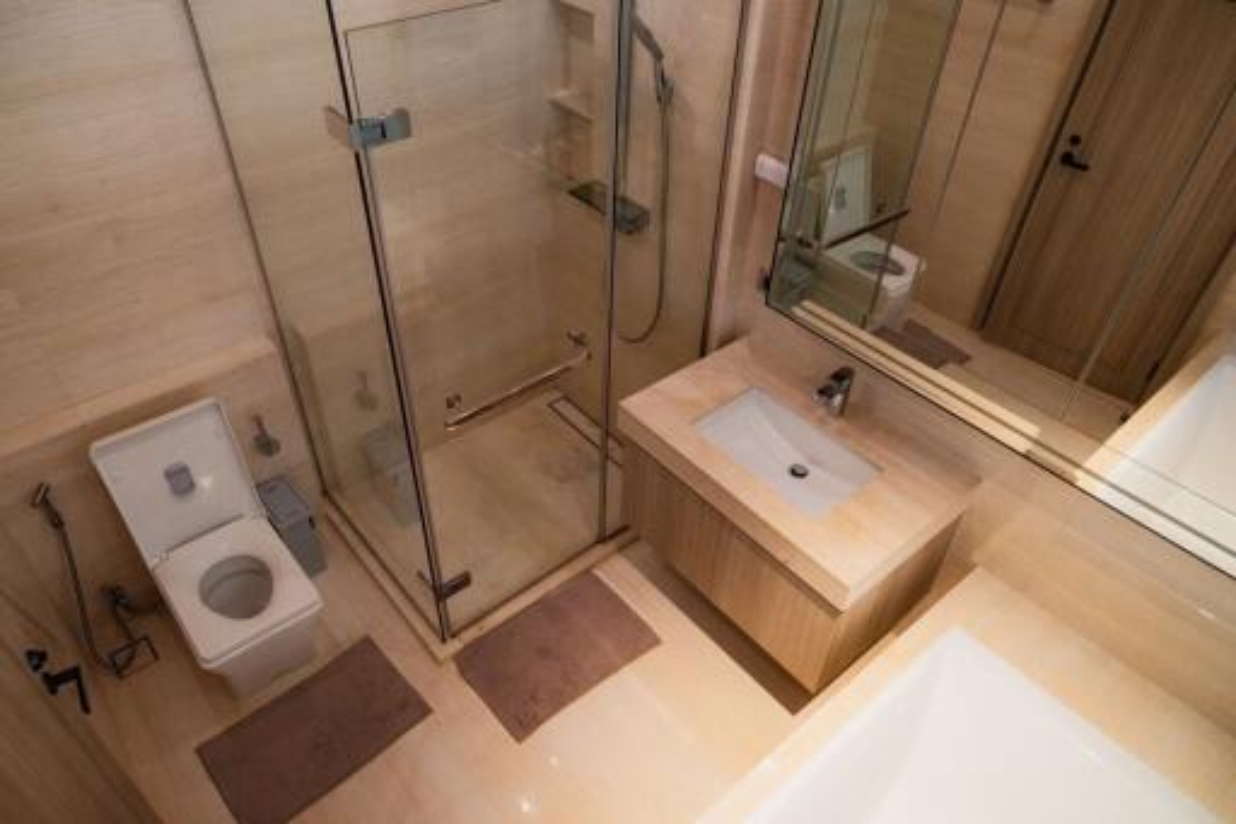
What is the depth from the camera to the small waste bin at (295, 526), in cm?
256.1
